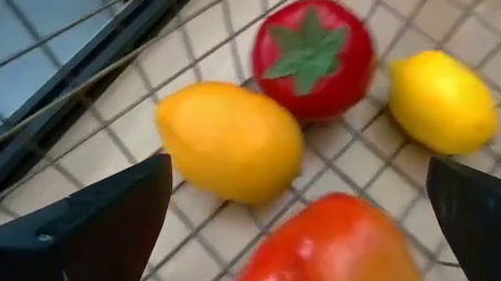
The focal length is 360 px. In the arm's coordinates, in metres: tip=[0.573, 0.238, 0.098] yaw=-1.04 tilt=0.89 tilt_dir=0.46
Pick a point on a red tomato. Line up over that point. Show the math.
Red tomato: pixel (311, 57)
Where the gripper would land: (283, 214)
Gap right in the picture: about 0.015 m
Gap up in the picture: about 0.077 m
Picture right, in the arm's axes = (cos(yaw), sin(yaw)) = (cos(-1.04), sin(-1.04)) = (0.506, -0.862)
Picture up, in the arm's axes = (-sin(yaw), cos(yaw)) = (0.862, 0.506)
Move = gap right * picture right + gap up * picture up = 0.015 * (0.506, -0.862) + 0.077 * (0.862, 0.506) = (0.074, 0.026) m
Goal = tip + move = (0.573, 0.238) + (0.074, 0.026) = (0.647, 0.264) m
Length of the move = sqrt(0.074^2 + 0.026^2) = 0.078 m
Already lined up (within 0.02 m)? 0.078 >= 0.02, so no
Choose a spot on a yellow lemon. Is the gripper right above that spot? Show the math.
Yellow lemon: pixel (228, 141)
Where the gripper would land: (283, 214)
Gap right in the picture: about -0.025 m
Gap up in the picture: about 0.034 m
Picture right, in the arm's axes = (cos(yaw), sin(yaw)) = (cos(-1.04), sin(-1.04)) = (0.506, -0.862)
Picture up, in the arm's axes = (-sin(yaw), cos(yaw)) = (0.862, 0.506)
Move = gap right * picture right + gap up * picture up = -0.025 * (0.506, -0.862) + 0.034 * (0.862, 0.506) = (0.017, 0.039) m
Goal = tip + move = (0.573, 0.238) + (0.017, 0.039) = (0.590, 0.277) m
Length of the move = sqrt(0.017^2 + 0.039^2) = 0.043 m
Lined up (within 0.02 m)? 0.043 >= 0.02, so no
